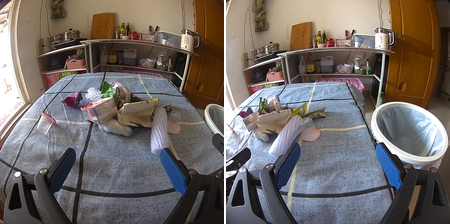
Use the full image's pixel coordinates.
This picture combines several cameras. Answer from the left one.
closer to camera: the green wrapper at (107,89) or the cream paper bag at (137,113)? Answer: The cream paper bag.
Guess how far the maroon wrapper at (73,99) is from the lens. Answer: 0.255 meters.
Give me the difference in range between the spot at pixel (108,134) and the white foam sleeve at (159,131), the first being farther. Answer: 0.037 meters.
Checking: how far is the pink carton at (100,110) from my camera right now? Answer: 0.191 meters.
